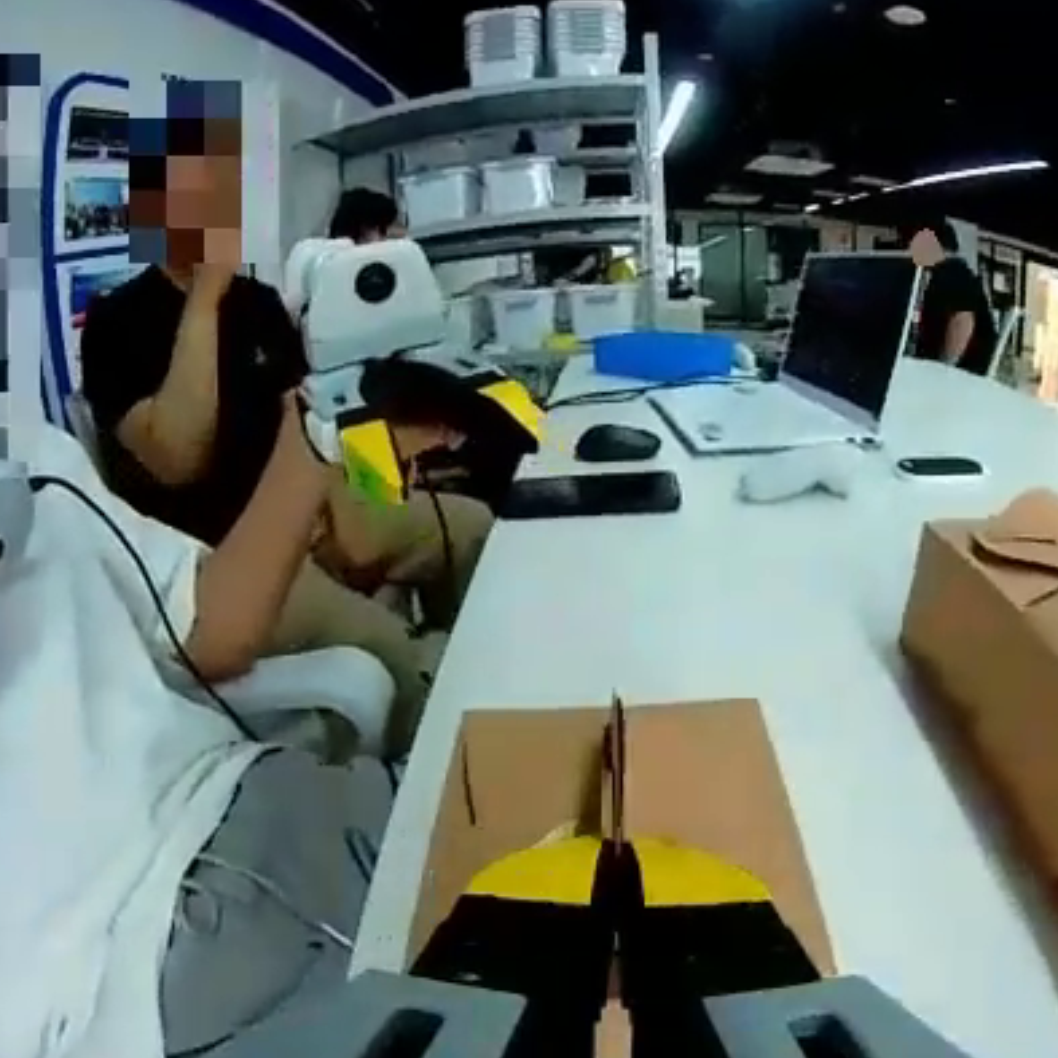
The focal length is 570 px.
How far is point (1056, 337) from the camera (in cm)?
342.9
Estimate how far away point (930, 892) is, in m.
0.176
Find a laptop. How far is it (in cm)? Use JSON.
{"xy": [855, 307], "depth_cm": 69.2}
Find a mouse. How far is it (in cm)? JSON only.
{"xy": [605, 441], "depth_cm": 64.9}
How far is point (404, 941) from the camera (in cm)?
17.4
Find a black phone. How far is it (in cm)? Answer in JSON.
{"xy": [927, 468], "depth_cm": 56.8}
